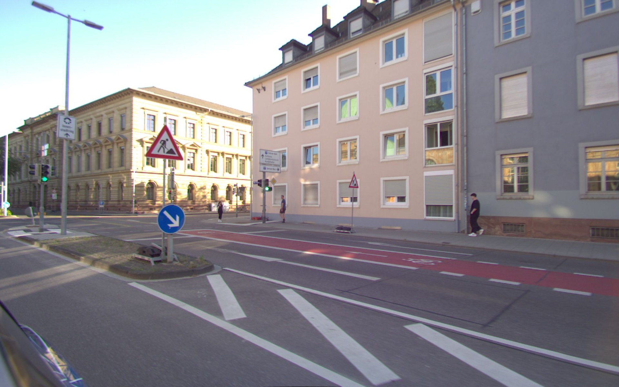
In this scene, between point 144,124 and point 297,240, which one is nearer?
point 297,240

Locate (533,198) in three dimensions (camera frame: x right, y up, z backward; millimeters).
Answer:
(9646, -238, -13562)

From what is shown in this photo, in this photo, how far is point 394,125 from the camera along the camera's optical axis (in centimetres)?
1814

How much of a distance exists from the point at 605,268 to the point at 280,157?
18577 mm

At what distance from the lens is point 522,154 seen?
14.0 meters

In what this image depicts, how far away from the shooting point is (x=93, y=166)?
163 feet

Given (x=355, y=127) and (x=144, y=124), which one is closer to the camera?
(x=355, y=127)

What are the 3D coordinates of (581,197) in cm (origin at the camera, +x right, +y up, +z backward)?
(1074, -18, -1246)

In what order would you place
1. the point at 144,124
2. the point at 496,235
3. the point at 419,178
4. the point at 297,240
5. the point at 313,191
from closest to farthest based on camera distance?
1. the point at 297,240
2. the point at 496,235
3. the point at 419,178
4. the point at 313,191
5. the point at 144,124

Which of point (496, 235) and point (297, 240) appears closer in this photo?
point (297, 240)

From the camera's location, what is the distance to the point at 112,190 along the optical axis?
151 feet

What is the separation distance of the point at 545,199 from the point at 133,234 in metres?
17.7

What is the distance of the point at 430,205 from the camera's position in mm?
16969

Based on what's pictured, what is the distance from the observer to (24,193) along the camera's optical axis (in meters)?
64.1

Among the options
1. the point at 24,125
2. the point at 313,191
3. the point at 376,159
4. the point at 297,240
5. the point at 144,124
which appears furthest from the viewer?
the point at 24,125

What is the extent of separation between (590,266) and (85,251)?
12.5m

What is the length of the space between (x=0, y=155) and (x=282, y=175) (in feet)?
130

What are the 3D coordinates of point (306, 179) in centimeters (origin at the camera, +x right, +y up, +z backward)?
(12, 87, -2276)

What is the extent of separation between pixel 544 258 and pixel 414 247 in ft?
11.9

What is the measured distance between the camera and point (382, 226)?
18.5m

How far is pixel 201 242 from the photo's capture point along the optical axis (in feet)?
37.7

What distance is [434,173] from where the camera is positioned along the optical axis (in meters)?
16.5

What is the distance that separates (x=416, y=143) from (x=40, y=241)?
1658cm
